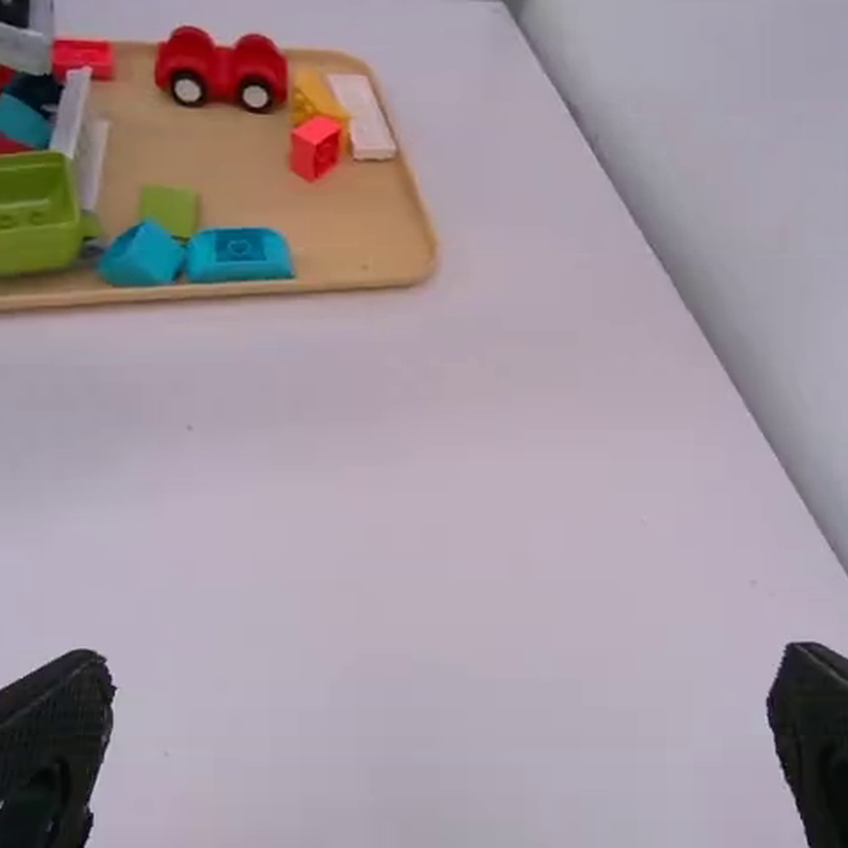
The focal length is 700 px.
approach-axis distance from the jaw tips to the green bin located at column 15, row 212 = 0.346m.
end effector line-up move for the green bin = Left: 0.252m, up: 0.013m.
